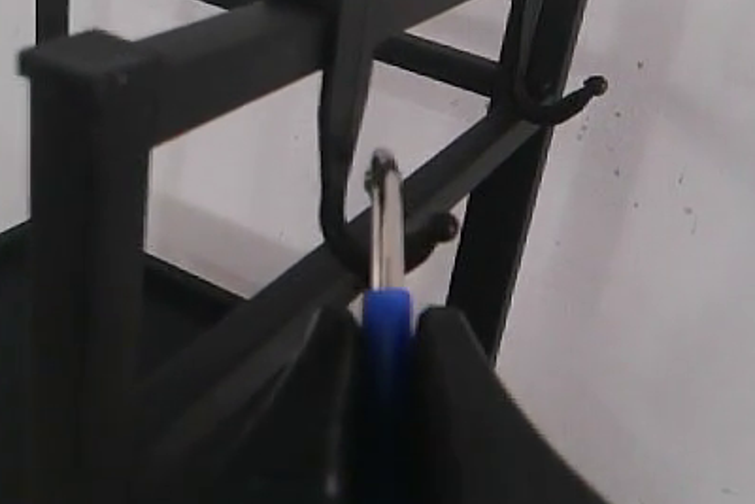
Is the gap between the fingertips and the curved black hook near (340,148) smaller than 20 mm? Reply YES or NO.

NO

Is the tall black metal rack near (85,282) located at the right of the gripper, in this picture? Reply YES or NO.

NO

